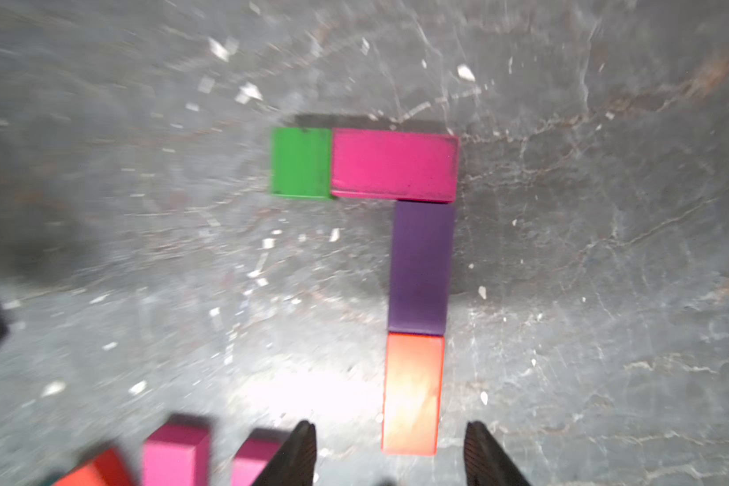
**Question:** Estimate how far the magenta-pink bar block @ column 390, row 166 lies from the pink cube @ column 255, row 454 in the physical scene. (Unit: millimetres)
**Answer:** 161 millimetres

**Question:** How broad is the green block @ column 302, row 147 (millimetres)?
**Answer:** 29 millimetres

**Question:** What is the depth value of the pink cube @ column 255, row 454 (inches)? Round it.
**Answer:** 6 inches

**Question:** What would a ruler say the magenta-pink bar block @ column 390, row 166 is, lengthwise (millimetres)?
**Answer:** 60 millimetres

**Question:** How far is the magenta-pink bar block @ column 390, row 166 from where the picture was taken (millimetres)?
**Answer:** 142 millimetres

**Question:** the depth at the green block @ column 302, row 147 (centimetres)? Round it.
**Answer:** 14 centimetres

